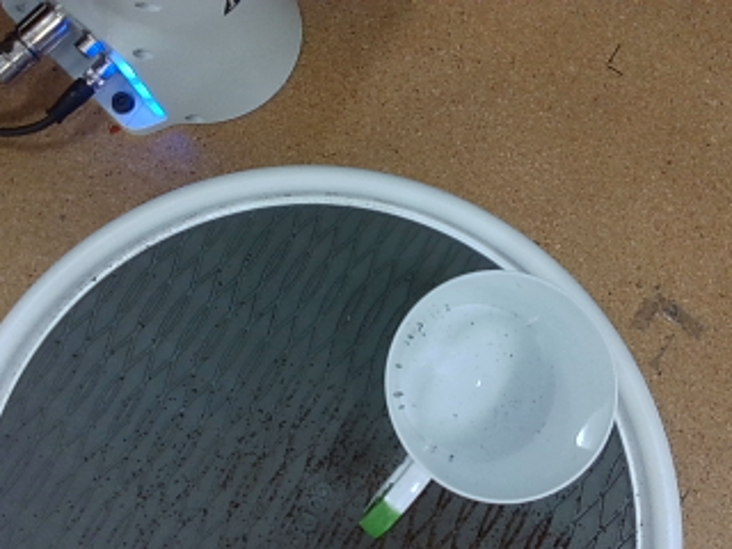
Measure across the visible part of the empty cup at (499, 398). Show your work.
True span ≈ 7.3 cm
Opposite edges: (484, 500), (519, 274)
Span in pixels = √((519 − 484)² + (500 − 274)²) = 229 px
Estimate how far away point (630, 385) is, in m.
0.29
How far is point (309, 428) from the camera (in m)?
0.30
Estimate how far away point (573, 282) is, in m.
0.30
